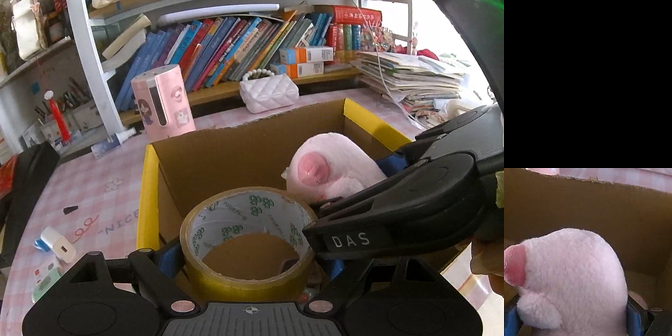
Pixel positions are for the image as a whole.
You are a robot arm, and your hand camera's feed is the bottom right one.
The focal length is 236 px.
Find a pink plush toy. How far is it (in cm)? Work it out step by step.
Pixel: (574, 286)
Opposite edges: (521, 318), (627, 287)
Span in pixels = sqrt((627 - 521)^2 + (318 - 287)^2) = 110 px
Actual span ≈ 5.5 cm
Distance from the camera = focal length * actual span / span in pixels = 236 * 5.5 / 110 = 11.8 cm
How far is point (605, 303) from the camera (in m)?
0.109
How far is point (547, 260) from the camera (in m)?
0.109
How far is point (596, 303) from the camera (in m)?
0.108
